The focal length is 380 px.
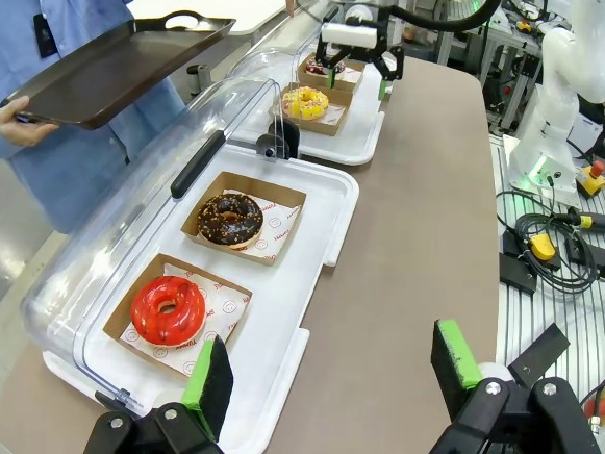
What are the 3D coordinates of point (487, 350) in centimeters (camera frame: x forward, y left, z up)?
(44.0, -24.5, -16.3)

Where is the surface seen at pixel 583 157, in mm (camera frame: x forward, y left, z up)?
(1827, -1719, 421)

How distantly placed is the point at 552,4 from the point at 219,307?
8.083ft

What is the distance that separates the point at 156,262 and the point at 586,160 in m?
2.425

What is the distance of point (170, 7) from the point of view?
1285mm

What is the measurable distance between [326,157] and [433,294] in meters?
0.285

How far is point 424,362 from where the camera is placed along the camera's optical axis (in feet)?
1.407

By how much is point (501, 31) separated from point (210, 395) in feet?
7.664

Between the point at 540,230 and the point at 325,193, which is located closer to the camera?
the point at 325,193

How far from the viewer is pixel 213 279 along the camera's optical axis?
1.510 ft

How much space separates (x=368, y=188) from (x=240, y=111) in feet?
0.908

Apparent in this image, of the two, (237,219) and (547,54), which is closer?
(237,219)

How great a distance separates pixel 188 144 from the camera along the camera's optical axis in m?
0.375

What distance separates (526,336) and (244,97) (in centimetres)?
63.8

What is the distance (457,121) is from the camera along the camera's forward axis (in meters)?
0.776

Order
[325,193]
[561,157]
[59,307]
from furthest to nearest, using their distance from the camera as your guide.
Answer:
[561,157]
[325,193]
[59,307]

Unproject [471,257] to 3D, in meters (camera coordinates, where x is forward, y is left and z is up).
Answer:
(0.537, -0.258, -0.047)

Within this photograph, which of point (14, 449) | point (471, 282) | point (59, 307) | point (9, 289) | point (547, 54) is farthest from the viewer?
point (9, 289)

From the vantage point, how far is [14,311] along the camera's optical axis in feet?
3.950

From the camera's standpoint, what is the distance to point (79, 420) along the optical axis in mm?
351

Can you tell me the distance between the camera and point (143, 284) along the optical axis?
0.446 meters

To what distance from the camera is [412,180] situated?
2.088ft

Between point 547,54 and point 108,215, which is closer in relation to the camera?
point 108,215
